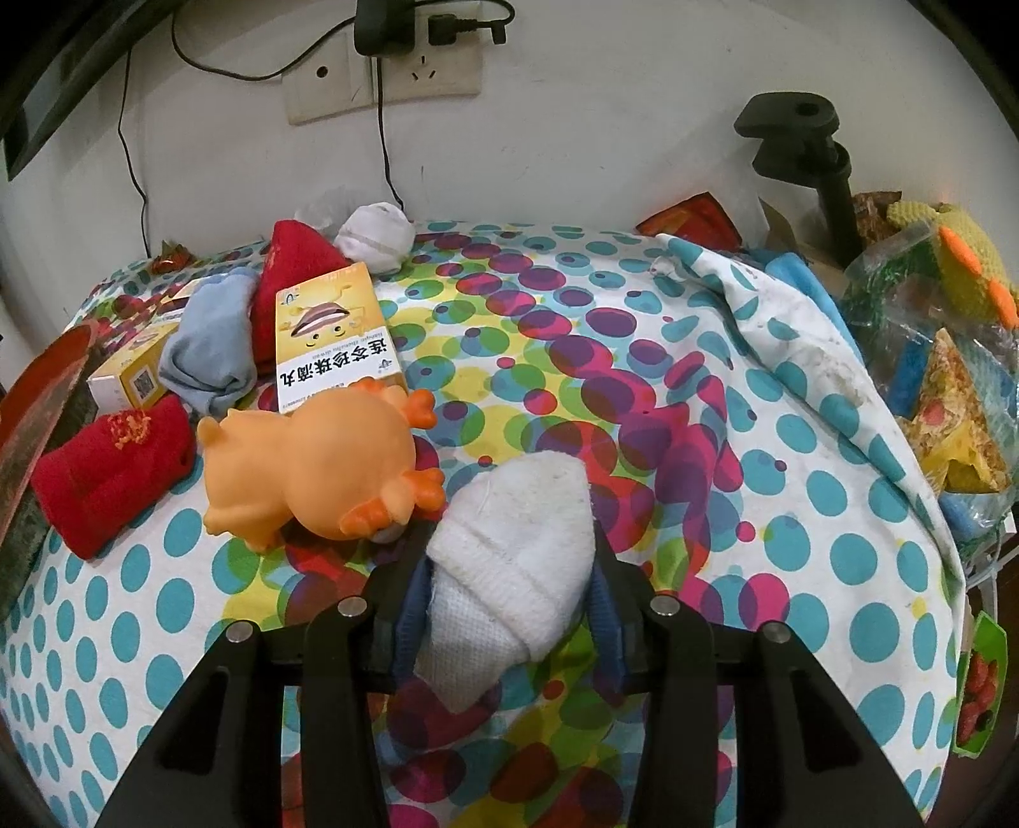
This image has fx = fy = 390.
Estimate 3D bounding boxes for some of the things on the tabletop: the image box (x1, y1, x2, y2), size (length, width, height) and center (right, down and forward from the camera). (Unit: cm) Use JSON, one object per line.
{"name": "orange rubber toy", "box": [197, 378, 445, 552], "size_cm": [7.5, 4.9, 4.6], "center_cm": [-5.8, 1.8, 11.6]}

